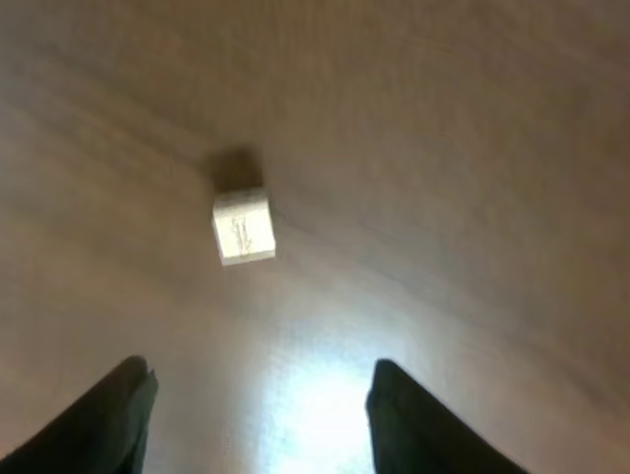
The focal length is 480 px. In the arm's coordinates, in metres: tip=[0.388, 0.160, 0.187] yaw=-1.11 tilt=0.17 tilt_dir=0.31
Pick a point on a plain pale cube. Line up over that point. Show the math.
Plain pale cube: at (240, 209)
Going straight down, the gripper lands at: (250, 180)
Error right in the picture ≈ -0.005 m
Error up in the picture ≈ -0.010 m
Picture right, in the arm's axes = (cos(yaw), sin(yaw)) = (cos(-1.11), sin(-1.11)) = (0.445, -0.896)
Picture up, in the arm's axes = (-sin(yaw), cos(yaw)) = (0.896, 0.445)
Move = error right · picture right + error up · picture up = -0.005 · (0.445, -0.896) + (-0.010) · (0.896, 0.445) = (-0.011, 0.000) m
New position = tip + move = (0.388, 0.160) + (-0.011, 0.000) = (0.377, 0.160) m
Distance to move = √((-0.011)² + 0.000²) = 0.011 m
Lined up before the move (within 0.02 m)? 0.011 < 0.02, so yes
